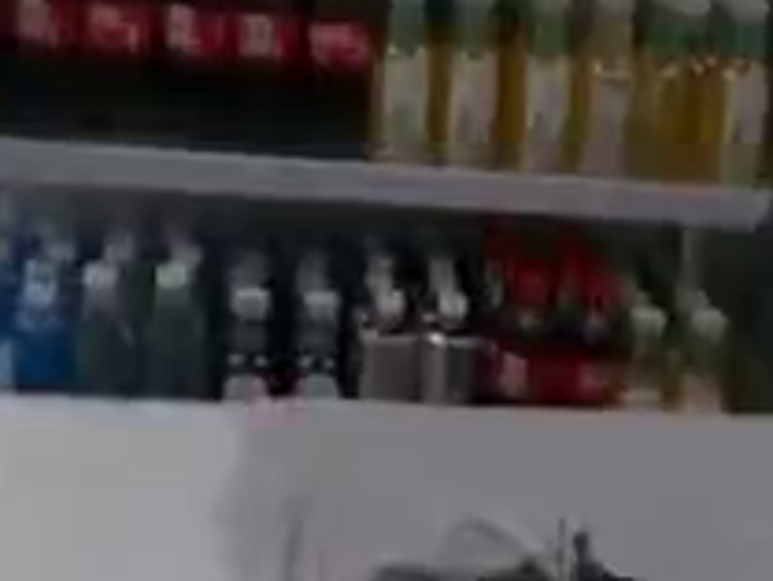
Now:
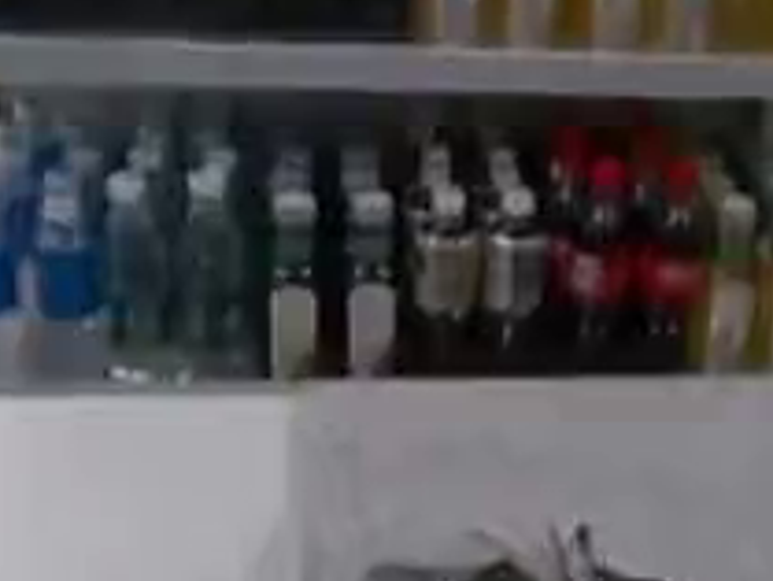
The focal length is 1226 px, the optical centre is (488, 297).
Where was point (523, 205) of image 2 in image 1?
[458, 308]
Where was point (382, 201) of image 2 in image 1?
[331, 300]
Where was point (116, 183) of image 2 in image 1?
[91, 272]
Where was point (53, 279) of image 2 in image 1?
[28, 355]
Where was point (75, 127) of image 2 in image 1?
[54, 225]
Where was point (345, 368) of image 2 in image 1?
hidden
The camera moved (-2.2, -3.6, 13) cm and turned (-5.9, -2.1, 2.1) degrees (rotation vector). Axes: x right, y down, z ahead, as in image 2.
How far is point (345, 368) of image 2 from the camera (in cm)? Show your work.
Match in image 1: hidden, so can't triangulate
Estimated depth ≈ 122.0 cm
